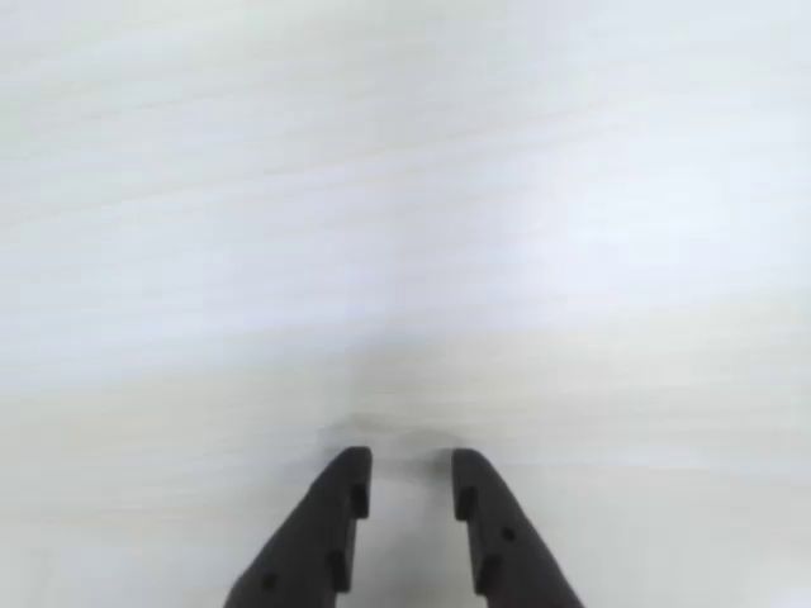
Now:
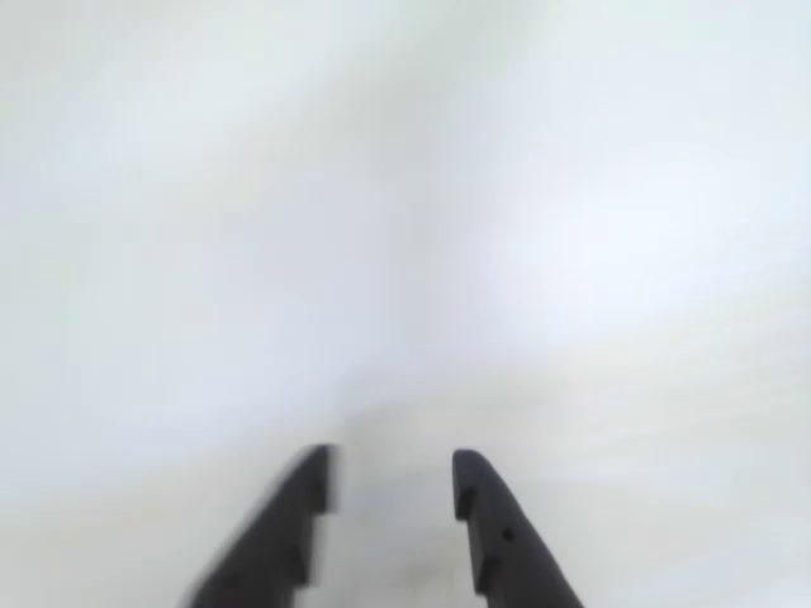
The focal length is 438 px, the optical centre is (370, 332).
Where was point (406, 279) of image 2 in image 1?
[504, 136]
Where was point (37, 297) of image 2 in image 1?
[25, 94]
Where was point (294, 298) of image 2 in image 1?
[352, 141]
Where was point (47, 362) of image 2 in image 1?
[29, 179]
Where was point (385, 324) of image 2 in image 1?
[466, 194]
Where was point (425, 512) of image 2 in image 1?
[473, 429]
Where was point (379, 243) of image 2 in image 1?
[478, 82]
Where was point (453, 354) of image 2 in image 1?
[547, 244]
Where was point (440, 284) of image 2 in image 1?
[549, 150]
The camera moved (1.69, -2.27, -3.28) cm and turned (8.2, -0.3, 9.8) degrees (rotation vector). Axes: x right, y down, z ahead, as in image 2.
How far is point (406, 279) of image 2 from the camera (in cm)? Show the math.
In image 1: (504, 136)
Lens distortion: small
With the camera's turn undone = (504, 136) rotated by (-8.2, 0.3, -9.8) degrees = (471, 188)
Parallax in y = 188 − 279 = -91 px
Pixels from centre = 188 − 332 = -144 px
Depth = (focal length × move down − pixels from centre × move ahead) ÷ parallax = (438 × (-2.27) − (-144) × (-3.28)) ÷ (-91) = (-994.26 − 472.32) ÷ (-91) = -1466.58 ÷ (-91) = 16.1 cm
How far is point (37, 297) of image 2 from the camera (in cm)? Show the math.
In image 1: (25, 94)
Lens distortion: small
With the camera's turn undone = (25, 94) rotated by (-8.2, 0.3, -9.8) degrees = (19, 227)
Parallax in y = 227 − 297 = -70 px
Pixels from centre = 227 − 332 = -105 px
Depth = (focal length × move down − pixels from centre × move ahead) ÷ parallax = (438 × (-2.27) − (-105) × (-3.28)) ÷ (-70) = (-994.26 − 344.4) ÷ (-70) = -1338.66 ÷ (-70) = 19.1 cm
